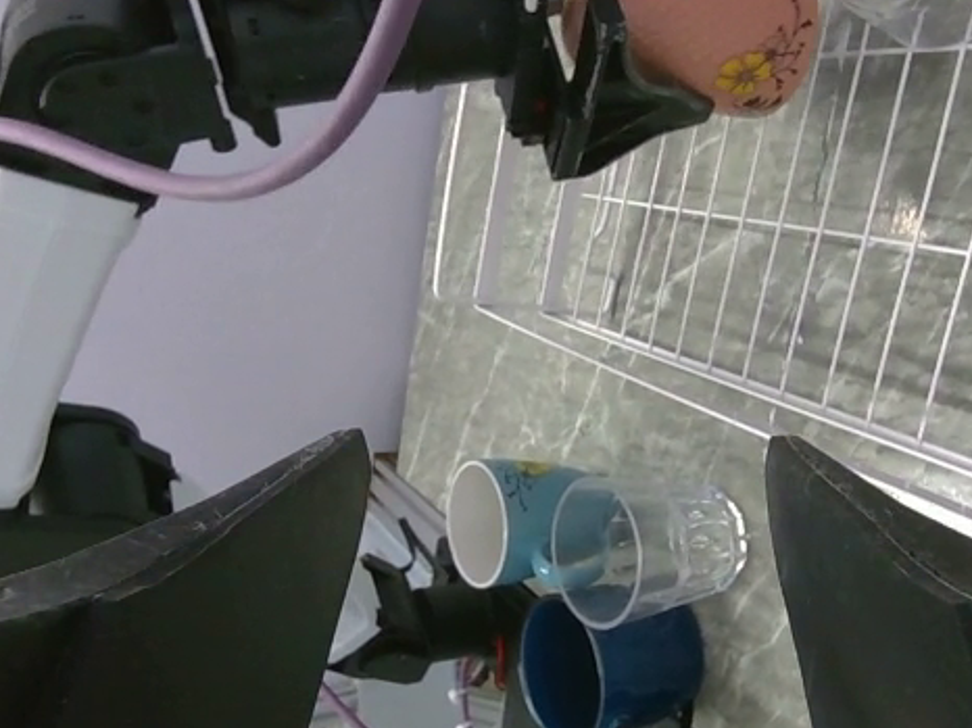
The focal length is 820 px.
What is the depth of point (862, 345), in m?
0.428
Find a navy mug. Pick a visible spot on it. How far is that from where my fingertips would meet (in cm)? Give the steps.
Where the fingertips would meet: at (562, 450), depth ~ 14.9 cm
Navy mug: at (633, 660), depth ~ 47.5 cm
Ahead = object depth - fingertip depth = 47.5 - 14.9 = 32.6 cm
Right of the fingertips ~ 3.0 cm
Down from the fingertips ~ 16.3 cm
Distance = sqrt(ahead**2 + right**2 + down**2) = sqrt(32.6**2 + 3.0**2 + 16.3**2) = 36.6 cm
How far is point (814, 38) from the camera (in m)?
0.388
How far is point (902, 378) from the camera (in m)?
0.407
